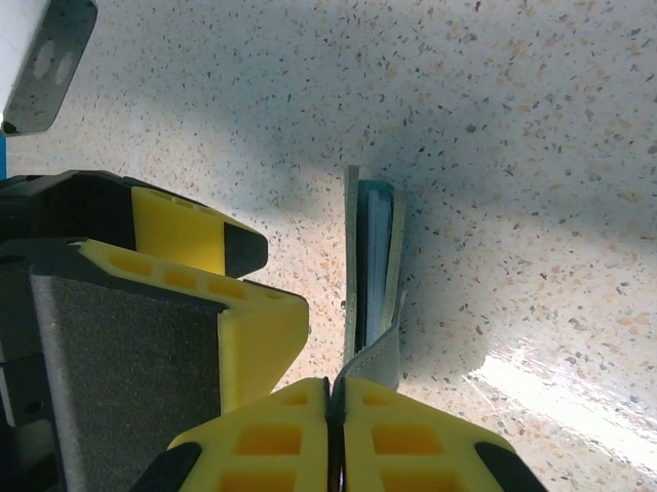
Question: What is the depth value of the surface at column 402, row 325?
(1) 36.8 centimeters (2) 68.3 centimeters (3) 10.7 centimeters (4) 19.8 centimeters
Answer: (4)

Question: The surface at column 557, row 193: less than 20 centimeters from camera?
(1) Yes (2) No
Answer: (1)

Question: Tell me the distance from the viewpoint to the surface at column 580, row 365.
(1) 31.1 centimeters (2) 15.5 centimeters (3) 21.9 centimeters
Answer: (2)

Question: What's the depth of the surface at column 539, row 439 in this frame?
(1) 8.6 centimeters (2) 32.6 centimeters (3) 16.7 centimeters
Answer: (3)

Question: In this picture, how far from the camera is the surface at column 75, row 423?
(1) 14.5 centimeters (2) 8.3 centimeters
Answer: (2)

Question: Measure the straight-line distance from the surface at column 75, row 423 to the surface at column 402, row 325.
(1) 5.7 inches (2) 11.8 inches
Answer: (1)

